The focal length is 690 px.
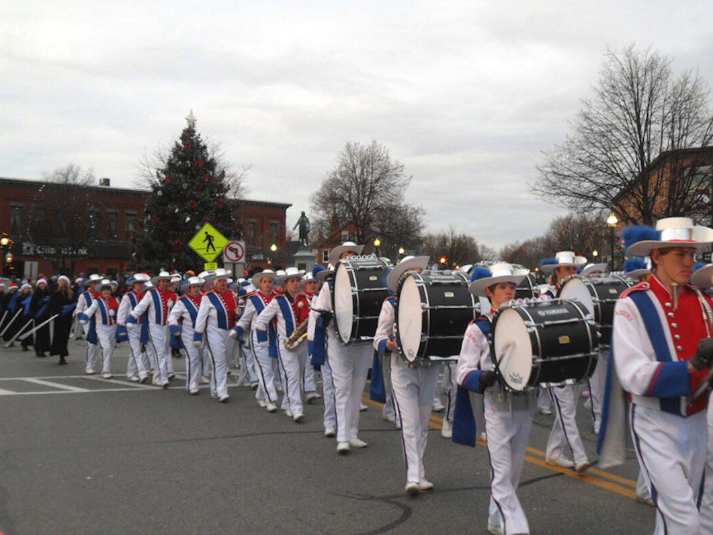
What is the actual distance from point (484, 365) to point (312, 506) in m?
1.95

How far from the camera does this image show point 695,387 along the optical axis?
3679 millimetres

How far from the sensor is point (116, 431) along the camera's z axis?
348 inches

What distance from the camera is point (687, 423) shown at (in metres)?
3.81

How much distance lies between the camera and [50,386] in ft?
43.4

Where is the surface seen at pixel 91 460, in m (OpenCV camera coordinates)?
(-2.81, 2.04, 7.32)

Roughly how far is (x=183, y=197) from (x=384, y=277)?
22.7 metres

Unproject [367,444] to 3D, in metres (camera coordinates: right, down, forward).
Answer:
(0.14, 2.10, 8.20)

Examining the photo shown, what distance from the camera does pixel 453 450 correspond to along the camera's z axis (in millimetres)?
7720

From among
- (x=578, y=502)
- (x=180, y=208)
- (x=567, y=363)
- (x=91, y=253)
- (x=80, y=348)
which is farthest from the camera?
(x=91, y=253)

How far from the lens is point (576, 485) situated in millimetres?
6318

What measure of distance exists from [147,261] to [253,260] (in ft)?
125

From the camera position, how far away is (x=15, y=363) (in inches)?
715

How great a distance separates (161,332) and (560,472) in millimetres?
8810

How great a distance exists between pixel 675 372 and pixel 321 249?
66.1m

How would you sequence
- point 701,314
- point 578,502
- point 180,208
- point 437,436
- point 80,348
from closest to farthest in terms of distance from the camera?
point 701,314 < point 578,502 < point 437,436 < point 80,348 < point 180,208

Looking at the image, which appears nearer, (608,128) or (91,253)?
(608,128)

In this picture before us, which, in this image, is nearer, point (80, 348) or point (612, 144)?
point (80, 348)

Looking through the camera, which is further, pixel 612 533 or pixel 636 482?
pixel 636 482

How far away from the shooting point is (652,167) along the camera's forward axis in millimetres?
31223

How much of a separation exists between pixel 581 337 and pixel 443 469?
9.07ft

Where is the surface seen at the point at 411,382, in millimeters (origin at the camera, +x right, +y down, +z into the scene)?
(513, 1073, 6446)

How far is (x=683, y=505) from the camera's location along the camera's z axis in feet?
11.9
